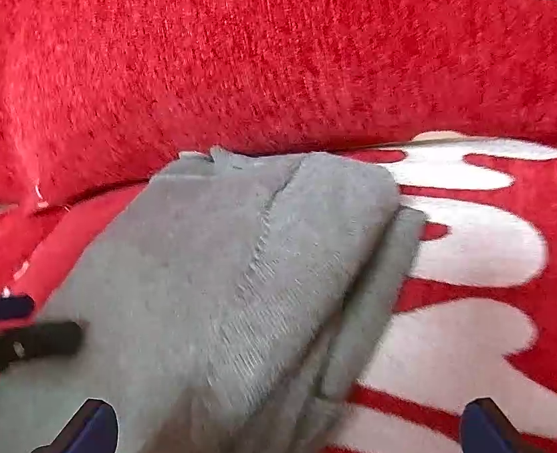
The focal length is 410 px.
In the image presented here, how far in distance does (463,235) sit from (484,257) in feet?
0.067

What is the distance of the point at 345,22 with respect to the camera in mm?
211

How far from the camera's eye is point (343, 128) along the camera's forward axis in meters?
0.268

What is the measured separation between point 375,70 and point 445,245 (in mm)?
108

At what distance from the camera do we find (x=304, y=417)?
0.154 metres

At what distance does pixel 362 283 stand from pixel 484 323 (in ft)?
0.202

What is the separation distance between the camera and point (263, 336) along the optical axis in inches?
6.34

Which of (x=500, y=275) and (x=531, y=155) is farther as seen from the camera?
(x=531, y=155)

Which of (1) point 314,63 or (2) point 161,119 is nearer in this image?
(1) point 314,63

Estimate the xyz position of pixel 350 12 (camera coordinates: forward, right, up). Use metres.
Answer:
(0.206, 0.038, 0.121)

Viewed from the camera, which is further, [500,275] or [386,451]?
[500,275]

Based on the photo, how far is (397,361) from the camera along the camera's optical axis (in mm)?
169

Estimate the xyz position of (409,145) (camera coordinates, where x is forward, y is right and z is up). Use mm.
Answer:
(288, 95, 61)

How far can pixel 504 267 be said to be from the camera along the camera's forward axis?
184mm

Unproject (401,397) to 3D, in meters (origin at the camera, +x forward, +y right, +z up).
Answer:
(0.155, 0.051, -0.070)

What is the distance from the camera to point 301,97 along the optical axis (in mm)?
254

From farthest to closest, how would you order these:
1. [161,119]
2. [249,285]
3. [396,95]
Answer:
[161,119], [396,95], [249,285]

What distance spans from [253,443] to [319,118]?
19.9 cm

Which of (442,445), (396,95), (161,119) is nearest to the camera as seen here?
(442,445)

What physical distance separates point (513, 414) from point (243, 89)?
0.786ft

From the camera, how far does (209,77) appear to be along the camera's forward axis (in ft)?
0.867

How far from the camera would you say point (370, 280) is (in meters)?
0.194

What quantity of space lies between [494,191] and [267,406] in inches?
7.12
